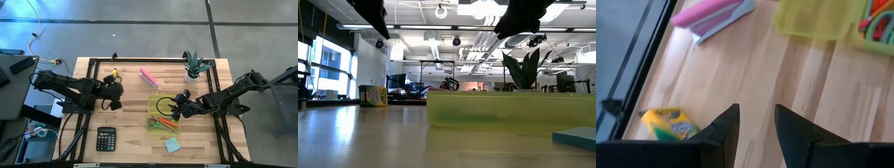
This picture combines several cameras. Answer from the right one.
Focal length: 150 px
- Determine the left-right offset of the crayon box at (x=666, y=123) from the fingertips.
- left 15.8 centimetres
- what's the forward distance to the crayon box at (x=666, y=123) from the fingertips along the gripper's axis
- 14.0 centimetres
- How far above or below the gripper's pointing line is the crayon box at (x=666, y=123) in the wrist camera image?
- down 10.6 centimetres
